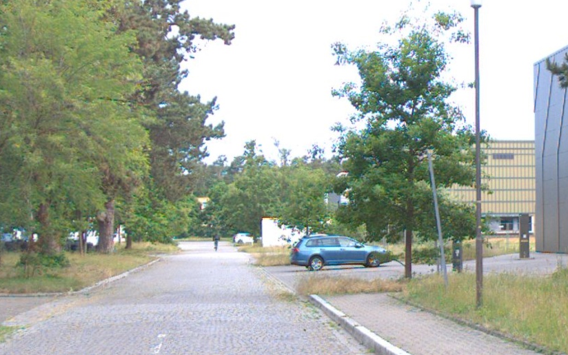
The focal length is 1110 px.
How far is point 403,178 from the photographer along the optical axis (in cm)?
2862

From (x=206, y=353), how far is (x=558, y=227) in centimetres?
4341

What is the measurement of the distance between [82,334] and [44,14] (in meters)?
13.6

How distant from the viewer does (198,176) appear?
78.7 metres

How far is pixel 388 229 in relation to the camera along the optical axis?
31279mm

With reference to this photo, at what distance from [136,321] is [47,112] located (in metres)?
10.6

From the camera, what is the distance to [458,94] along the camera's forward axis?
98.5 ft

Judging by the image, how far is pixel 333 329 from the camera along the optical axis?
19.4 meters

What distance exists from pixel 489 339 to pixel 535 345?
1548mm

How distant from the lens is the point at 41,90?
29582 millimetres

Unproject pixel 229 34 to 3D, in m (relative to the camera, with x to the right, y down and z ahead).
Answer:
(-2.14, -5.57, 46.41)

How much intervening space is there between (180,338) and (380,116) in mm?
14467

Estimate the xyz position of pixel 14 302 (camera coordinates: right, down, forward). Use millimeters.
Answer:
(-6757, 3041, 29290)

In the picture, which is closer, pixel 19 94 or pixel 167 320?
pixel 167 320

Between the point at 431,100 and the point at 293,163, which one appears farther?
the point at 293,163

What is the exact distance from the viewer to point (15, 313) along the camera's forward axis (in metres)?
25.3

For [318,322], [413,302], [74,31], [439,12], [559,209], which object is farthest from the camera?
[559,209]

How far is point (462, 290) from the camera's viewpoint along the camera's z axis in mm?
20525

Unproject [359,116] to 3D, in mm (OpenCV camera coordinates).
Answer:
(1935, -1475, 28526)

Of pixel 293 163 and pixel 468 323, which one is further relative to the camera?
pixel 293 163

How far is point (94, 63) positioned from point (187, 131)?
34.8 metres

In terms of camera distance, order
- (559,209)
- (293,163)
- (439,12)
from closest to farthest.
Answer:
(439,12), (559,209), (293,163)

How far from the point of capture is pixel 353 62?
29790mm
